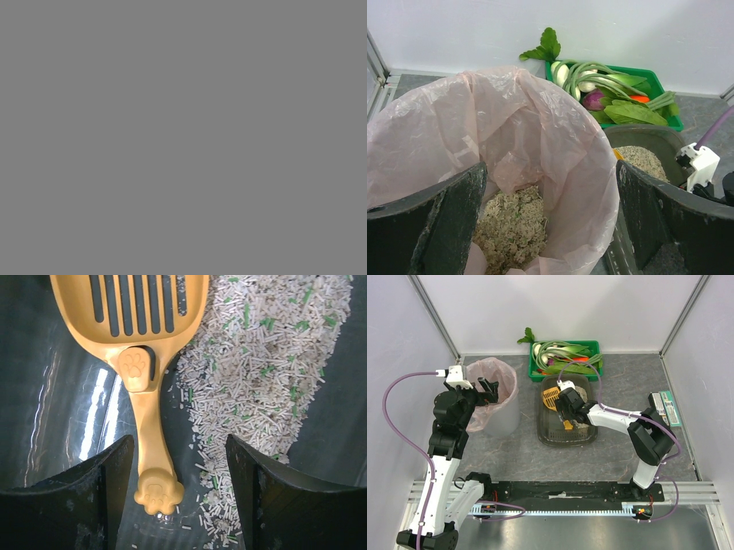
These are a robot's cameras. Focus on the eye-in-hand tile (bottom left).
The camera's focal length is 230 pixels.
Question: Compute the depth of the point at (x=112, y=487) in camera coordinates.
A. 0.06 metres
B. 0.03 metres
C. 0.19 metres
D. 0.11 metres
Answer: D. 0.11 metres

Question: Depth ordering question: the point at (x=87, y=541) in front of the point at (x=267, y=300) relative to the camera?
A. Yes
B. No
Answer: A. Yes

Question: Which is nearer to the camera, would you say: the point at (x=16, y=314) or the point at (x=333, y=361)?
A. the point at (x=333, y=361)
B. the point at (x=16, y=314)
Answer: B. the point at (x=16, y=314)

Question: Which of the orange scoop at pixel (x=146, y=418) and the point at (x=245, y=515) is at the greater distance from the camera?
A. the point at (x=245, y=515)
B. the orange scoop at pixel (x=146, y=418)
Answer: B. the orange scoop at pixel (x=146, y=418)

